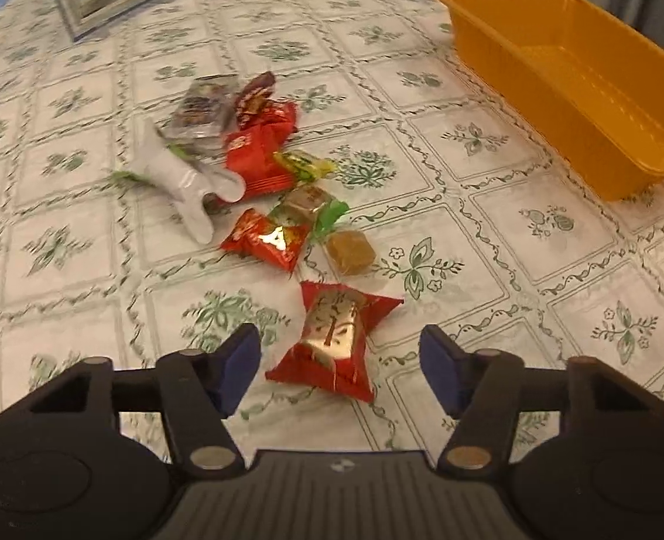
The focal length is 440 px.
**From this vantage point, how far off is the spot at pixel (303, 48)? Round it.**
37 centimetres

**Say which is nearer to the lens: the spot at pixel (307, 121) or the spot at pixel (235, 155).**
the spot at pixel (235, 155)

**Estimate how far from the lens the spot at pixel (341, 168) is. Round it.**
28 centimetres

